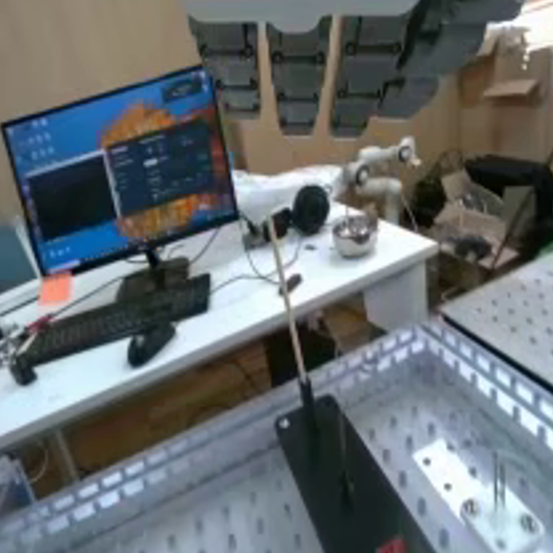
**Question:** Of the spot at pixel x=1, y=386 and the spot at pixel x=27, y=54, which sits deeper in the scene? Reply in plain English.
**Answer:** Between the spot at pixel x=1, y=386 and the spot at pixel x=27, y=54, the greater distance from the camera belongs to the spot at pixel x=27, y=54.

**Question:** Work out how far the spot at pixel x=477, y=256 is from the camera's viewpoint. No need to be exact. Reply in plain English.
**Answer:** From the viewpoint of this photo, the spot at pixel x=477, y=256 is 2.0 m away.

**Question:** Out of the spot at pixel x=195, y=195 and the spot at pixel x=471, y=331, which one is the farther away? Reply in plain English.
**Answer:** When the spot at pixel x=195, y=195 and the spot at pixel x=471, y=331 are compared by camera distance, the farther is the spot at pixel x=195, y=195.

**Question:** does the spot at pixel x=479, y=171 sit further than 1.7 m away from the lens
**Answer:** yep

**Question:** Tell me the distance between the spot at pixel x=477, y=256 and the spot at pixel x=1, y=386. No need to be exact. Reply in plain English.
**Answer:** The spot at pixel x=1, y=386 lies at a distance from the spot at pixel x=477, y=256 of about 2.1 m.

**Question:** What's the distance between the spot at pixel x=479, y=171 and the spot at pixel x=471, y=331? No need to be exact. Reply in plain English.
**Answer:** As the crow flies, the spot at pixel x=479, y=171 to the spot at pixel x=471, y=331 is 2.3 m.

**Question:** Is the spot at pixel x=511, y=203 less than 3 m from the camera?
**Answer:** yep

